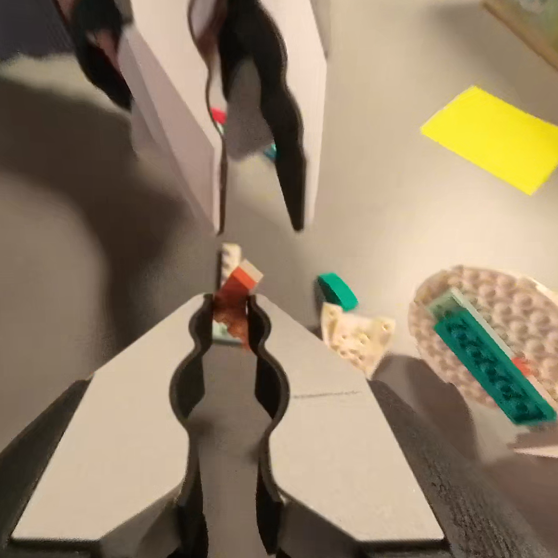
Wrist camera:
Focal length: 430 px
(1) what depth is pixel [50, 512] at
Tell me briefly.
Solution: The depth is 2.3 inches.
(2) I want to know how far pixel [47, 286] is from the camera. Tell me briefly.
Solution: I'd estimate 7.3 inches.
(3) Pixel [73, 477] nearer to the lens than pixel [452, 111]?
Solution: yes
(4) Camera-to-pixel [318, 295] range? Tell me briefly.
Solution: Estimated at 8.3 inches.
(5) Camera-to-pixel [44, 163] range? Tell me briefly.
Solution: Estimated at 9.1 inches.
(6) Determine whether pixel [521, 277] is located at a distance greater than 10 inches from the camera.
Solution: no
